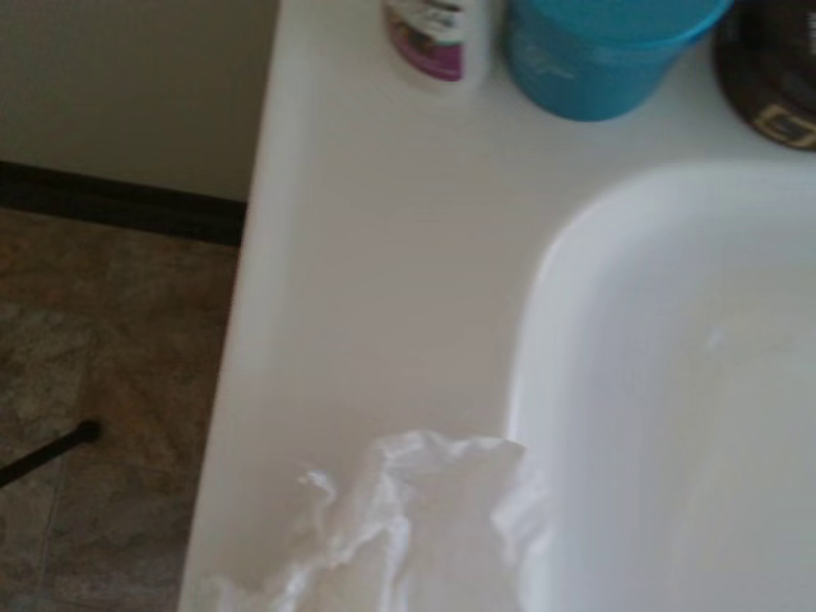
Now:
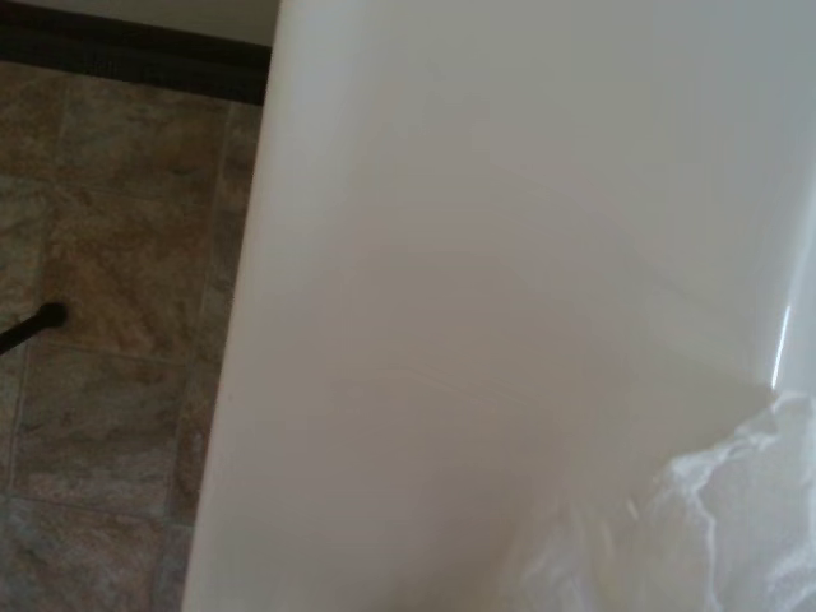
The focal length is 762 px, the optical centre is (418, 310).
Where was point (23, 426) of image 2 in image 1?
[55, 532]
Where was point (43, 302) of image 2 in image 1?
[82, 420]
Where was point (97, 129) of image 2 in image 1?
[139, 273]
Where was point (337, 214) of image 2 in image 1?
[269, 350]
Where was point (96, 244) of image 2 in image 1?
[131, 369]
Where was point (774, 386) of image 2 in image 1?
[500, 443]
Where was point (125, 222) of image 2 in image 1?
[157, 351]
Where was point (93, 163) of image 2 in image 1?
[134, 301]
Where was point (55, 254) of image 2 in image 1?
[95, 378]
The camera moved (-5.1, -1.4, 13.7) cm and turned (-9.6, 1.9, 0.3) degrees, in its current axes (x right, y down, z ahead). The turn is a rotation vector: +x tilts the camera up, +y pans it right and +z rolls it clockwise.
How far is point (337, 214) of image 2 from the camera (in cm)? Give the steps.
In image 1: (269, 350)
Lens distortion: small
With the camera's turn undone = (269, 350) rotated by (9.6, -1.9, -0.3) degrees = (242, 223)
Parallax in x = 242 − 337 = -95 px
Pixels from centre = 242 − 418 = -176 px
Depth = (focal length × move right − pixels from centre × move ahead) / parallax = (762 × (-5.1) − (-176) × 13.7) / (-95) = (-3886.2 − (-2411.2)) / (-95) = -1475 / (-95) = 15.5 cm
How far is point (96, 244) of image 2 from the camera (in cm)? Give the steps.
In image 1: (131, 369)
Lens distortion: small
With the camera's turn undone = (131, 369) rotated by (9.6, -1.9, -0.3) degrees = (101, 243)
Parallax in x = 101 − 96 = 5 px, too small to triangulate
Depth ≈ 96.3 cm
